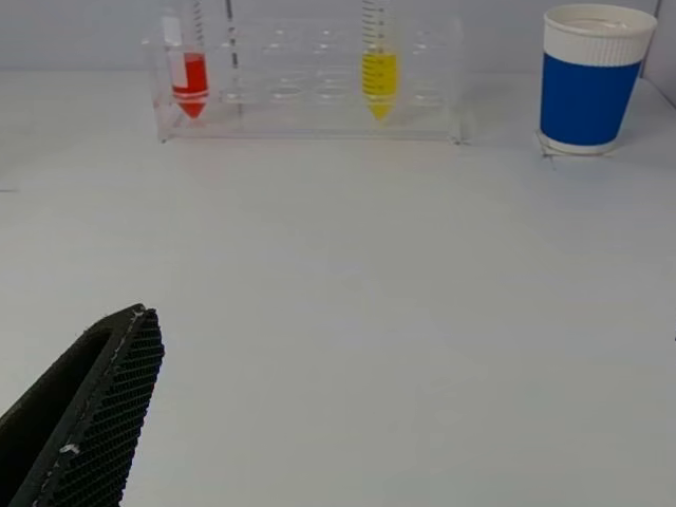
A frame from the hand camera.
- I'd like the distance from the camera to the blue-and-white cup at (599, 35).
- ~0.456 m.
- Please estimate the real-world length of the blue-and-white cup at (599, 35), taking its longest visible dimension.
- ~0.109 m.
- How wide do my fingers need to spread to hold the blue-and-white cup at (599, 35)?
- ~0.063 m.
